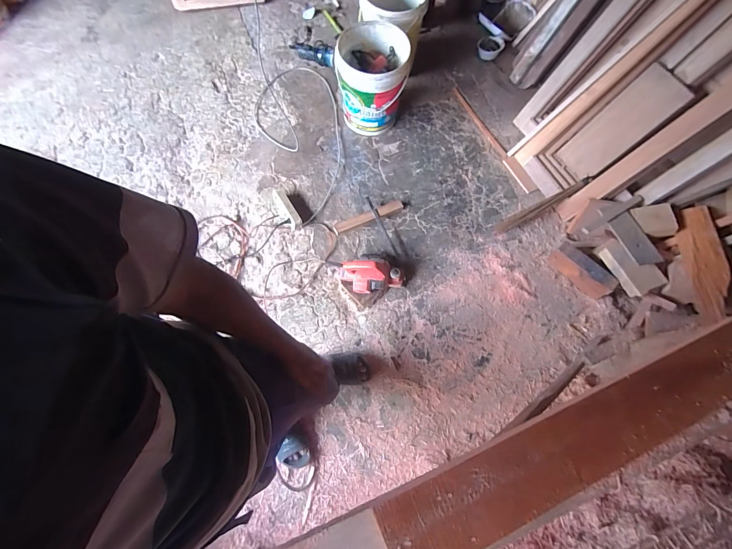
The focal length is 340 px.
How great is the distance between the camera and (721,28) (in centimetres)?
112.3

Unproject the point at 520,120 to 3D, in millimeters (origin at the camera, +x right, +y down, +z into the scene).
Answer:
(764, -759, 1660)

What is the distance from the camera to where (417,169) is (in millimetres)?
1603

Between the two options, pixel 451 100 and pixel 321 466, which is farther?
pixel 451 100

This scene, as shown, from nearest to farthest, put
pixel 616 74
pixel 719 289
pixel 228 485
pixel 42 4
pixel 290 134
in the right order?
pixel 228 485 < pixel 719 289 < pixel 616 74 < pixel 290 134 < pixel 42 4

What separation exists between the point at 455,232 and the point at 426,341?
502 mm

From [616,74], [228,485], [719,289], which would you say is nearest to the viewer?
[228,485]

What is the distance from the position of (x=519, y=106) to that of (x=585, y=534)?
176.8cm

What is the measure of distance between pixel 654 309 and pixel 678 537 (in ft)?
2.845

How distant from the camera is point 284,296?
55.21 inches

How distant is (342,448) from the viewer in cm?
121.8

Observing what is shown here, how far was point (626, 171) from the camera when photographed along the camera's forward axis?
1.322 meters

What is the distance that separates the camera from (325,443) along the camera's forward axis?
122.1 centimetres

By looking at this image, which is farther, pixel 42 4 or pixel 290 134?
pixel 42 4

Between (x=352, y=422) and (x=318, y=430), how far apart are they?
0.419 ft

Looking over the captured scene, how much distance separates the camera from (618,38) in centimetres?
137.0

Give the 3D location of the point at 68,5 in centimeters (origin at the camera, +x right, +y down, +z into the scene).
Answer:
(-165.8, -150.1, 187.4)

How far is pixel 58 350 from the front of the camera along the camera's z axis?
187mm

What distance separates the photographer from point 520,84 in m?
1.739

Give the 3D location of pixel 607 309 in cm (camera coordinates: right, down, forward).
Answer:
(97.4, 14.0, 135.3)

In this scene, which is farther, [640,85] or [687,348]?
[640,85]

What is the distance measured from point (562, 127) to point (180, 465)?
1730 millimetres

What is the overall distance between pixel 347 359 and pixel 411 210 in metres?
0.721
